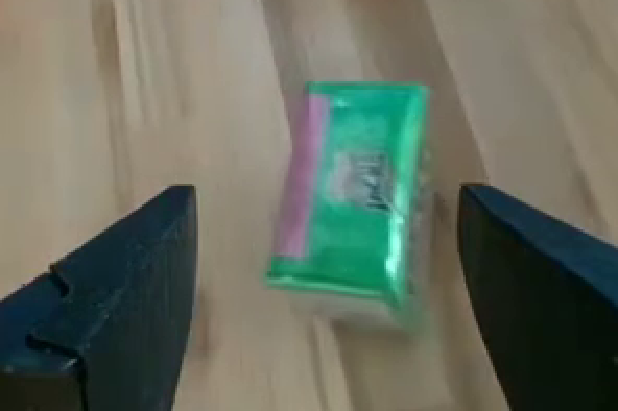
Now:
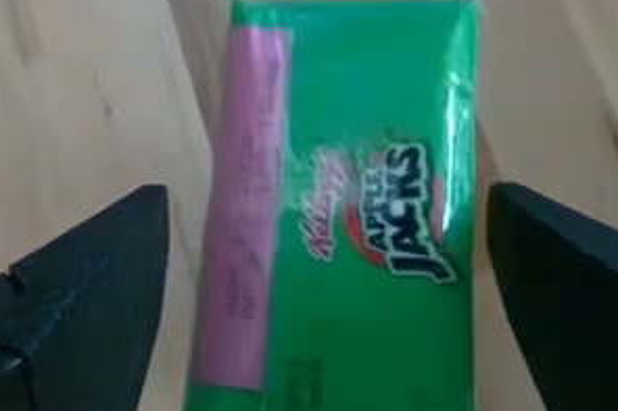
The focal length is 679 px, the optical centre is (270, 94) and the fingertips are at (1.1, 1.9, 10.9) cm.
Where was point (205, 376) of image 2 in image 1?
[283, 252]
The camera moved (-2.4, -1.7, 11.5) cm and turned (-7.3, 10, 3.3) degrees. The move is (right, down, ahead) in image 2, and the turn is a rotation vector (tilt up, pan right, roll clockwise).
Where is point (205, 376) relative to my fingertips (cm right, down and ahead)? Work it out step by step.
Same point in image 1: (283, 252)
Lens distortion: small
Without the rotation = (283, 252) rotated by (7.3, -10, -3.3) degrees = (171, 166)
Shift in y = 166 - 376 = -210 px
Pixels from centre = 166 - 94 = 72 px
Depth = (focal length · move down - pixels from centre · move ahead) / shift = (679 · (-1.7) - 72 · 11.5) / (-210) = (-1154.3 - 828) / (-210) = -1982.3 / (-210) = 9.4 cm
Right of the camera = (x - centre x) · depth / focal length = (205 - 270) · 9.4 / 679 = -0.9 cm
Down from the camera = (y - centre y) · depth / focal length = (376 - 94) · 9.4 / 679 = 3.9 cm
From the fingertips = (right, down, depth) - fingertips = (-0.9, 3.9, 9.4) - (1.1, 1.9, 10.9) = (-2.0, 2.0, -1.5) cm
If I closed now, would that point be between the fingertips? maybe
